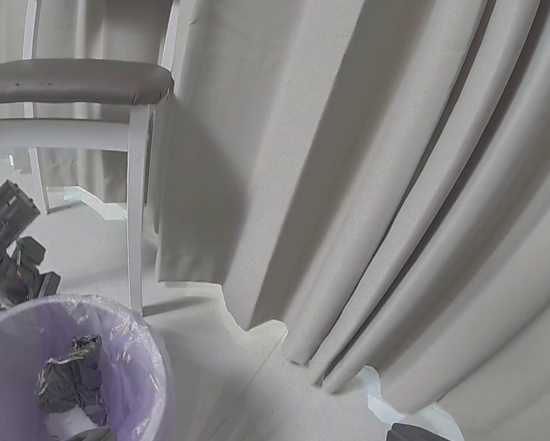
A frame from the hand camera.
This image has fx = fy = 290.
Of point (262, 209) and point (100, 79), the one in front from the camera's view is point (100, 79).
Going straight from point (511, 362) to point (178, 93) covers 72.4 cm.
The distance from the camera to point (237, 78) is 45.6 cm.
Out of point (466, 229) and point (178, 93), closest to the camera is point (466, 229).
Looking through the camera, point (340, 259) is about 43.6 cm away.
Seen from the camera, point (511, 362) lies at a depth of 41.1 cm.
